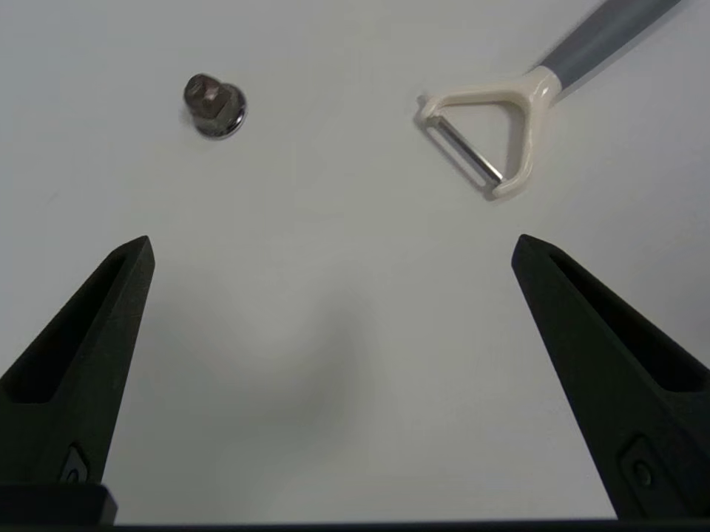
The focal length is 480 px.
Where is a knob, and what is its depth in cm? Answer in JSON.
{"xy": [214, 105], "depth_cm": 27.2}
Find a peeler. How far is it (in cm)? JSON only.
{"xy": [504, 125], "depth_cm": 24.8}
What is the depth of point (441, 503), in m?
0.237
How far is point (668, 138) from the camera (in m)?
0.229
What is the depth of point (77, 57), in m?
0.330
